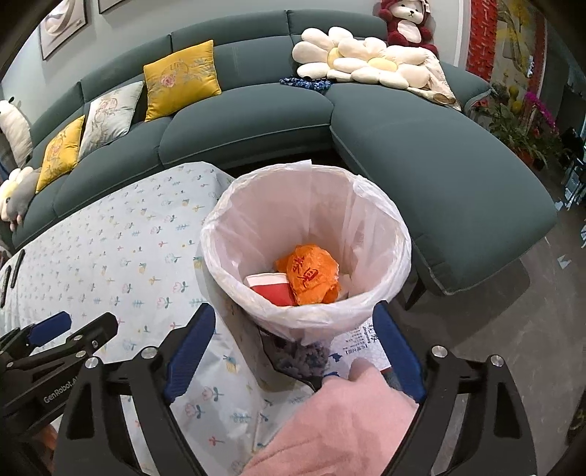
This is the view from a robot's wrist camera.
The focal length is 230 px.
Judging by eye, the fluffy pink sleeve @ column 348, row 421 is 5 inches from the camera.
The depth of the teal corner sofa @ column 256, row 121 is 29 inches.
Measured point to point, the spot at column 254, row 117 and the spot at column 461, row 327 are 42 inches apart.
The crumpled orange bag @ column 311, row 271 is at a depth of 15 inches.
Comparing the spot at column 461, row 327 and the white bag @ column 366, row 220, the more distant object is the spot at column 461, row 327.
Of the two, the spot at column 256, row 229 and the spot at column 203, row 210, the one nearest the camera is the spot at column 203, row 210.
